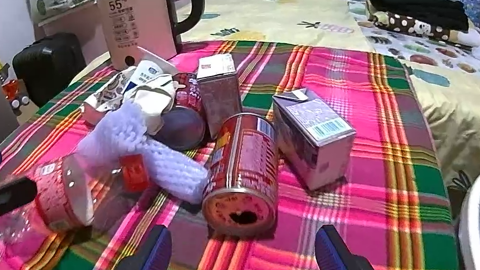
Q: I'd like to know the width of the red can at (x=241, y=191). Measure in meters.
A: Approximately 0.045 m.
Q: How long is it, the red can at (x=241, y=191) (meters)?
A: Approximately 0.093 m.
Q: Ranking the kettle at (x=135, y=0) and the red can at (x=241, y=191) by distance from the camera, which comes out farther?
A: It's the kettle.
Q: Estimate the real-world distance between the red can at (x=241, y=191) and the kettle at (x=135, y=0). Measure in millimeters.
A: About 393 mm, straight-line.
